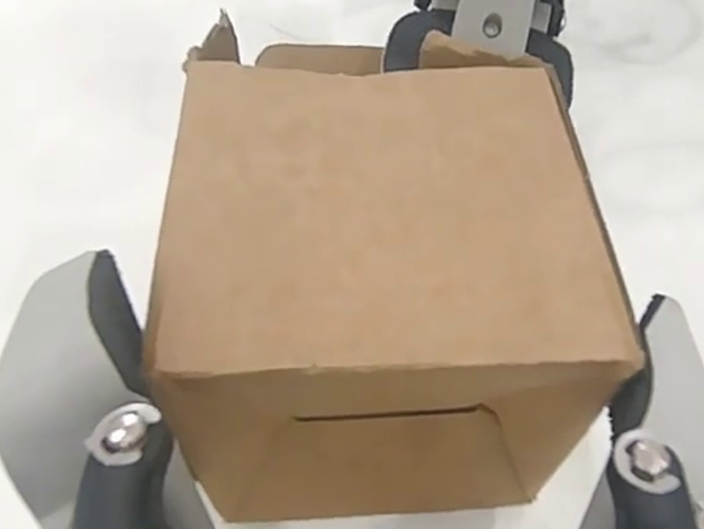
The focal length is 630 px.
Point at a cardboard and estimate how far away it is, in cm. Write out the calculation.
Location: (390, 314)
Endpoints: (156, 262), (628, 305)
Apparent size = sqrt((628 - 156)^2 + (305 - 262)^2) = 474 px
Actual size: about 7.8 cm
Distance from the camera = focal length * actual size / apparent size = 630 * 7.8 / 474 = 10.4 cm
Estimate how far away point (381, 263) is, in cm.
10.5
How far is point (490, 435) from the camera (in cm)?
11.9
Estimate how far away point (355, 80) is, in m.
0.13
